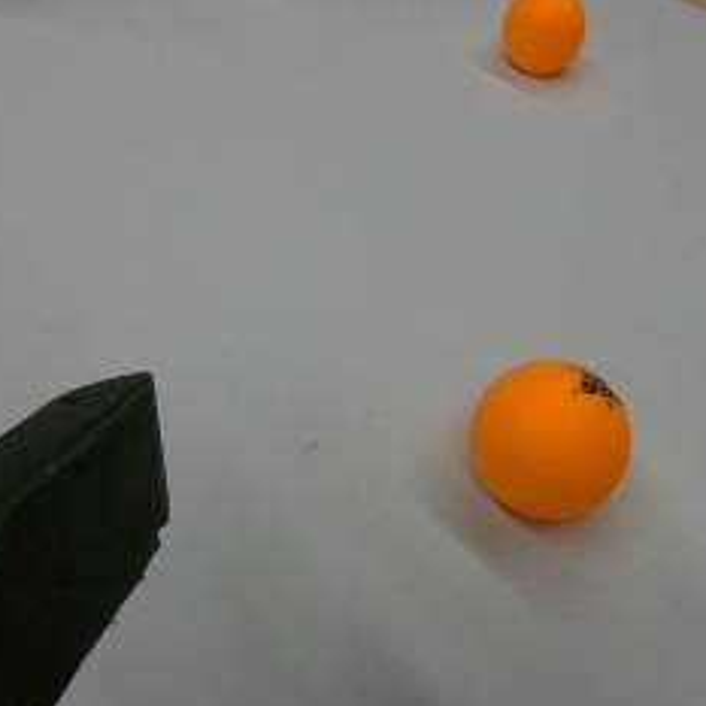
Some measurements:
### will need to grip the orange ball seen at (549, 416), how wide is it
Something like 3.7 cm.

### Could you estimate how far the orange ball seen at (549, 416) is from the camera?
15.0 cm, roughly.

